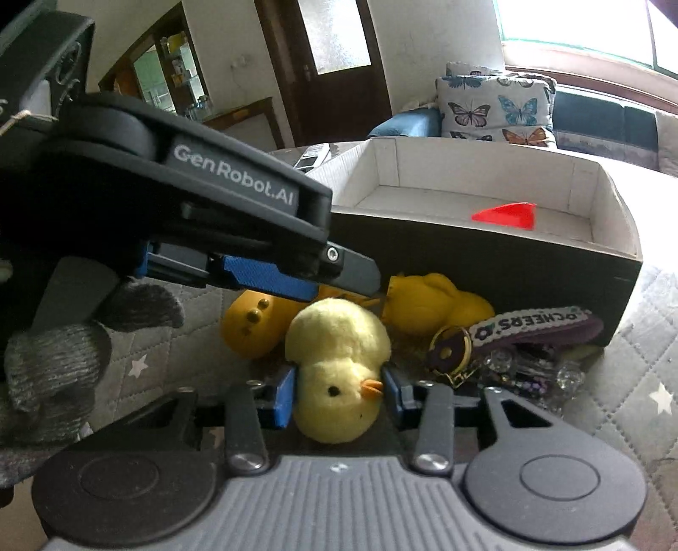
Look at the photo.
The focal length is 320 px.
**Question:** Tell me the width of the small yellow duck @ (420, 304) in the real world. Answer in inches. Digits only.
**Answer:** 1.3

**Question:** distance camera the plush yellow chick @ (337, 343)
Answer in inches. Digits only.
**Answer:** 5.2

**Question:** If I'm looking through this camera, how far away is the small yellow duck @ (420, 304) (inches)? Digits only.
**Answer:** 7.0

**Question:** Kindly provide the distance between the plush yellow chick @ (337, 343) and the small yellow duck @ (420, 304). Answer in inches. Digits only.
**Answer:** 2.6

